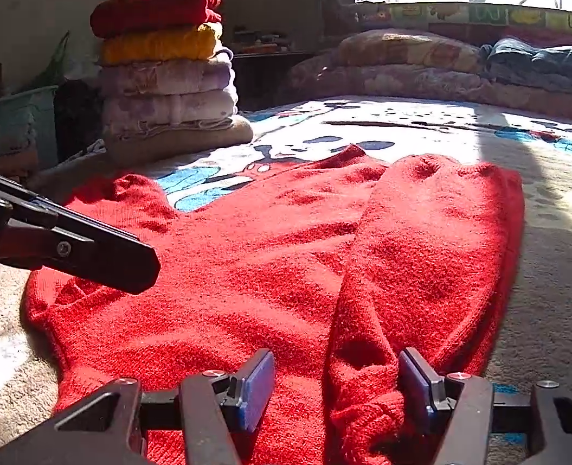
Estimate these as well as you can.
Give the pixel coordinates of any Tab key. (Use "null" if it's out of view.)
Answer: null
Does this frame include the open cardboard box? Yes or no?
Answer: No
How far off is the red sweater near [255, 277] from whoever took this picture in centimetres? (Use "null" if it's out of view.)
Answer: 22.1 cm
